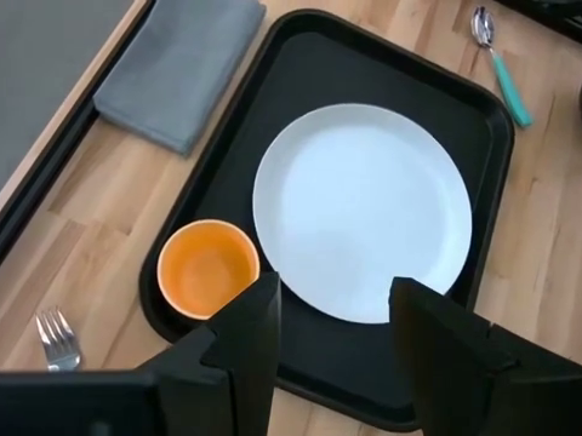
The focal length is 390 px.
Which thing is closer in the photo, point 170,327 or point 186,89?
point 170,327

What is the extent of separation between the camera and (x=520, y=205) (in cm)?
51.3

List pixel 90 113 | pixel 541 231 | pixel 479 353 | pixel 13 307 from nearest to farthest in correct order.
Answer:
pixel 479 353 → pixel 13 307 → pixel 90 113 → pixel 541 231

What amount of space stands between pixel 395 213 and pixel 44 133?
0.41 m

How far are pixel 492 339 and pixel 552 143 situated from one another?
603mm

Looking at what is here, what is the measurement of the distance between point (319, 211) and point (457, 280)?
186 mm

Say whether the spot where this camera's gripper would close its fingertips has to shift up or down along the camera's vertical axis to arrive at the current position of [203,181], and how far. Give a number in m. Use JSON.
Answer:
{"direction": "up", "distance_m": 0.062}

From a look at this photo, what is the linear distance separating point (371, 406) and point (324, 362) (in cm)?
6.7

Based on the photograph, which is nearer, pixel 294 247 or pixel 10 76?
pixel 294 247

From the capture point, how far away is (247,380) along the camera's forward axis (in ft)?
0.22

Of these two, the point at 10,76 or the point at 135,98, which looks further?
the point at 10,76

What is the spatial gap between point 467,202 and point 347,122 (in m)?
0.18

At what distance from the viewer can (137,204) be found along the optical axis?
0.44m

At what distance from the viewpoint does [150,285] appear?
15.75 inches

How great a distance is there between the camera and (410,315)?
0.09m

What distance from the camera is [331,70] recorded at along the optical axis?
52.1 cm

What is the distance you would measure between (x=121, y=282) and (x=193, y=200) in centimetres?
11.4

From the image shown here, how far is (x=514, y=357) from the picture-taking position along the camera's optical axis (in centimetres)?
6.0

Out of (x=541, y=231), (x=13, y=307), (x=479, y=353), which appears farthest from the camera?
(x=541, y=231)

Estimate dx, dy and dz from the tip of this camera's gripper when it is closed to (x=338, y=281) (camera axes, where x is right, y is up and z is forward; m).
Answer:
(0.041, -0.051, 0.329)

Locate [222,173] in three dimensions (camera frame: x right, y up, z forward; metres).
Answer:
(-0.079, 0.051, 0.460)

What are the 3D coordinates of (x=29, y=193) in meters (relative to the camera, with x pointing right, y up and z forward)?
(-0.270, 0.026, 0.409)

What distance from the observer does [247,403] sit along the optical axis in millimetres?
68

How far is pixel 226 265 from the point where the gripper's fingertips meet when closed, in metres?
0.31

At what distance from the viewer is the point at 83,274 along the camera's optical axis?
408mm

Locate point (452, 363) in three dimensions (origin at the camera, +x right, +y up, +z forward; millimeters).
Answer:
(29, -26, 70)

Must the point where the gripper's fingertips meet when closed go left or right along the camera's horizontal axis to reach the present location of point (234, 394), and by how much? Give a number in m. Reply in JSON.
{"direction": "left", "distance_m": 0.021}
